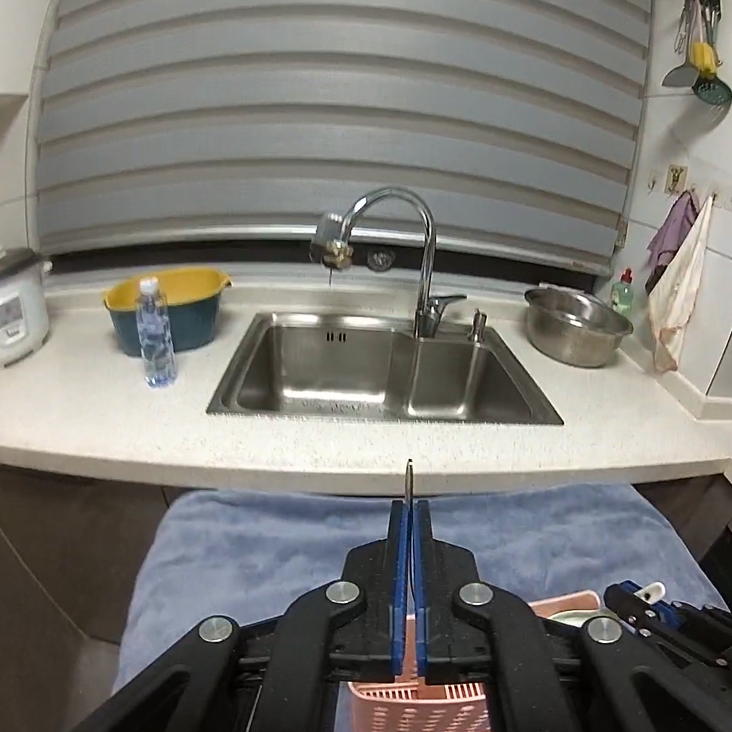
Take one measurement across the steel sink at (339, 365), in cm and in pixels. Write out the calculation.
Actual span ≈ 58.1 cm
Opposite edges: (230, 361), (528, 374)
Span in the image = √((528 − 230)² + (374 − 361)²) = 298 px
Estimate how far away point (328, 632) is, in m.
0.069
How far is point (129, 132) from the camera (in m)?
0.669
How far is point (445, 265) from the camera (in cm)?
104.4
